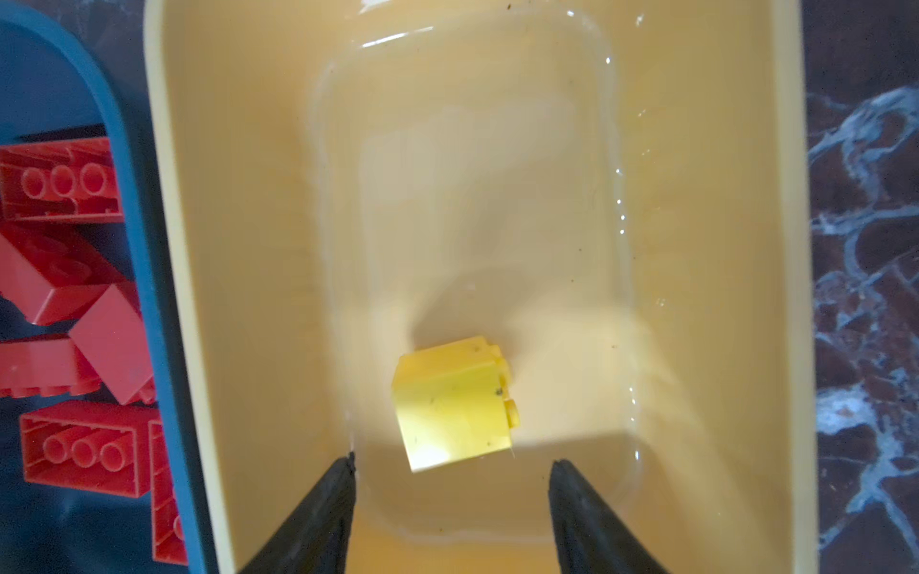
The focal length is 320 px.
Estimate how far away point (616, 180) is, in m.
0.135
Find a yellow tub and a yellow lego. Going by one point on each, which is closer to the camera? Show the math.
Yellow tub: pixel (528, 174), depth ≈ 14.1 cm
Yellow lego: pixel (457, 415), depth ≈ 11.8 cm
Depths: 11.8 < 14.1
Closer: yellow lego
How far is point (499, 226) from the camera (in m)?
0.144
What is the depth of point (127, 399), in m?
0.137
